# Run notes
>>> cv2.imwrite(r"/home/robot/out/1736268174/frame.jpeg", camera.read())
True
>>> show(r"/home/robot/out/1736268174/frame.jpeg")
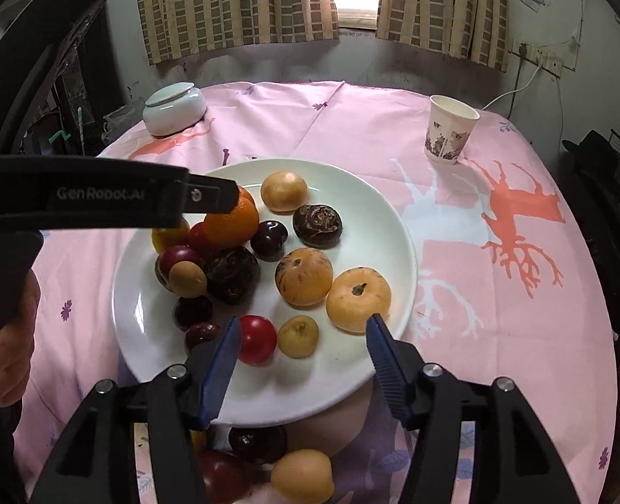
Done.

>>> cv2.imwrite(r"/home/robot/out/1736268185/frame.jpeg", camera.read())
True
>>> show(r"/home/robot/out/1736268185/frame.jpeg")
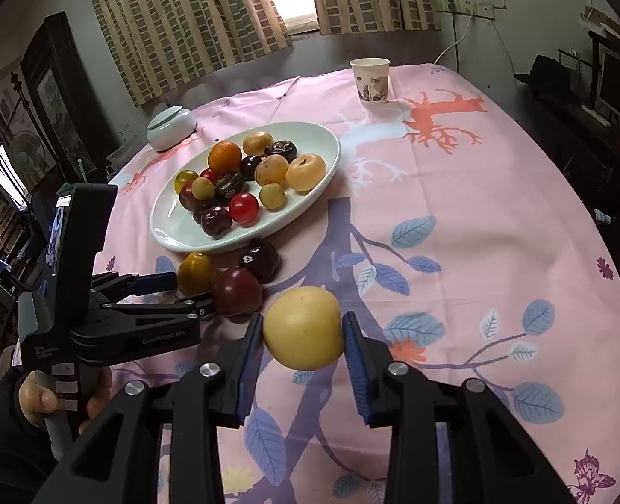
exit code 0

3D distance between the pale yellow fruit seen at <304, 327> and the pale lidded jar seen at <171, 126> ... 0.643 meters.
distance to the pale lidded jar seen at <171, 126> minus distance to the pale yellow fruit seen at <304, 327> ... 0.425 meters.
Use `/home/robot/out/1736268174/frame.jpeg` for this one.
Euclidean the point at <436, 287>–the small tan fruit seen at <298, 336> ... 0.124 meters.
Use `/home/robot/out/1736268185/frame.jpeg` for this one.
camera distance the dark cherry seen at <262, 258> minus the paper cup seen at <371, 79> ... -0.158 meters.
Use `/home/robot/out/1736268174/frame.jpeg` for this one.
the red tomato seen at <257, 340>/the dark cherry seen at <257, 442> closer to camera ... The dark cherry.
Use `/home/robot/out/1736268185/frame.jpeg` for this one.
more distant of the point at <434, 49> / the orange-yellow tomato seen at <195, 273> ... The point at <434, 49>.
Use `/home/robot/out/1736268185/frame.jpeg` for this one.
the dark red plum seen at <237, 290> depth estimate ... 0.188 meters.
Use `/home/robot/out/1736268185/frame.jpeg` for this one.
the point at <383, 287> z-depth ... 0.192 meters.
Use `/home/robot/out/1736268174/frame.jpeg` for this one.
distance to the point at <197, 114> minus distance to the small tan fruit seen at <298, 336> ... 0.280 meters.
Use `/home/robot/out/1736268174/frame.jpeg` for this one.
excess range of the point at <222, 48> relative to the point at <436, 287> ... 0.666 meters.
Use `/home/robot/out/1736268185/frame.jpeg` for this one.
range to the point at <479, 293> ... 0.163 meters.
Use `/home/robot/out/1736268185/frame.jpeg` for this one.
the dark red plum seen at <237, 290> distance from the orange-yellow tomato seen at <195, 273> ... 0.051 meters.
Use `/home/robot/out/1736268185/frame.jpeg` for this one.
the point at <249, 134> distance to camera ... 0.357 meters.
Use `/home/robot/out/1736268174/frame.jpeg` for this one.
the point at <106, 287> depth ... 0.219 meters.
